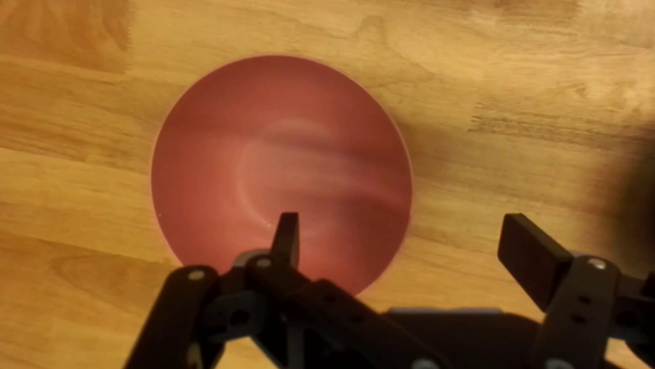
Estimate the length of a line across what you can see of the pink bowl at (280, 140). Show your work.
True size ≈ 17.5 cm
Edge pixels: (155, 147), (412, 190)
Size in pixels = sqrt((412 - 155)^2 + (190 - 147)^2) = 261 px
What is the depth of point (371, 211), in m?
0.296
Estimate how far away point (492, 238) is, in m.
0.298
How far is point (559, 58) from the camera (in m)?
0.267
